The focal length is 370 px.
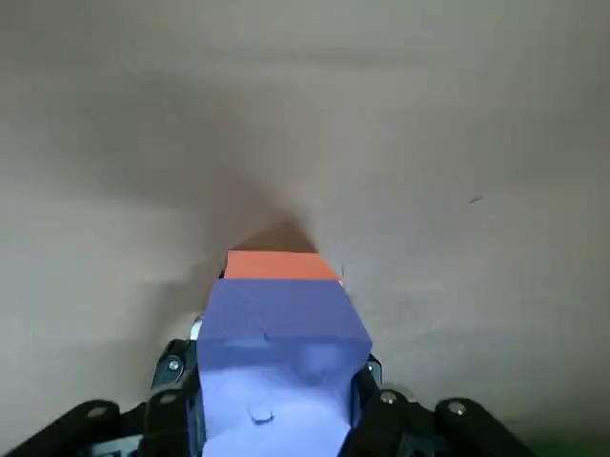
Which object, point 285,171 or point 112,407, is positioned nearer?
point 112,407

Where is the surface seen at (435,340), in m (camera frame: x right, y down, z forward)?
(0.095, 0.082, 0.273)

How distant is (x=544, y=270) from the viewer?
27.5 centimetres

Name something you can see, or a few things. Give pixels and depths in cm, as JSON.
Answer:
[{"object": "purple foam square block", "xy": [276, 318], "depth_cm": 13.6}]

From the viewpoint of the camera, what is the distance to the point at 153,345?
0.799ft

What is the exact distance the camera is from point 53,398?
0.241m

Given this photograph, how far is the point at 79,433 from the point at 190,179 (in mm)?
157

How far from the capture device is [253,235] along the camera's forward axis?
9.38 inches

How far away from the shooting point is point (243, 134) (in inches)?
8.88

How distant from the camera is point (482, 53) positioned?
237 millimetres

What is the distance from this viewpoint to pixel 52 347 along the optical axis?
23.4 centimetres

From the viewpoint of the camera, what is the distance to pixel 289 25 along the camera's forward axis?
217mm

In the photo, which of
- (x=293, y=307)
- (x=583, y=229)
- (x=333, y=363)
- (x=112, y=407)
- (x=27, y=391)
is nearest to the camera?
(x=112, y=407)

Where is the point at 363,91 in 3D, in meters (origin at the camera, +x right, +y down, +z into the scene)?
(0.036, -0.087, 0.231)

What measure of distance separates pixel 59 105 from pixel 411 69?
21.0 centimetres

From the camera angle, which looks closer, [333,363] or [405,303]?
[333,363]

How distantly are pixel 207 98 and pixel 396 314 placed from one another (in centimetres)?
19.1

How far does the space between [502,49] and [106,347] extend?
32.3 centimetres
